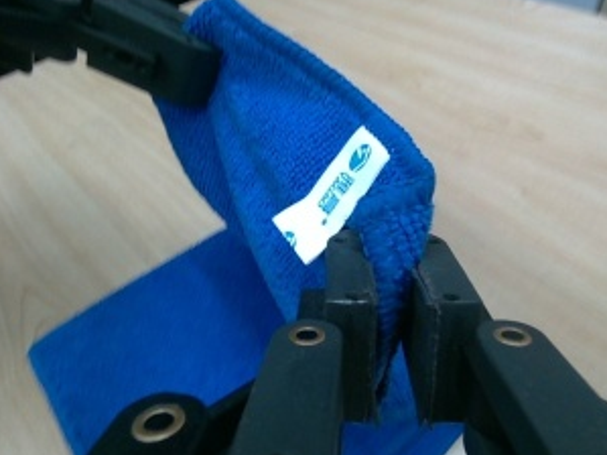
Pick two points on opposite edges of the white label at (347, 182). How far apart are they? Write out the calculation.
Real size: about 3.2 cm
Endpoints: (290, 243), (382, 145)
Size in the image = sqrt((382 - 290)^2 + (243 - 145)^2) = 134 px
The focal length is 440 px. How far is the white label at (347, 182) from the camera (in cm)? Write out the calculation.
Distance from the camera = focal length * real size / size in the image = 440 * 3.2 / 134 = 10.5 cm
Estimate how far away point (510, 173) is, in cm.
26.1
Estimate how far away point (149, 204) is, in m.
0.272
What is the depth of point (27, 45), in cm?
13.0
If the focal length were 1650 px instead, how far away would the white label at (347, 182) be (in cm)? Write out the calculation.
Distance from the camera = focal length * real size / size in the image = 1650 * 3.2 / 134 = 39.4 cm
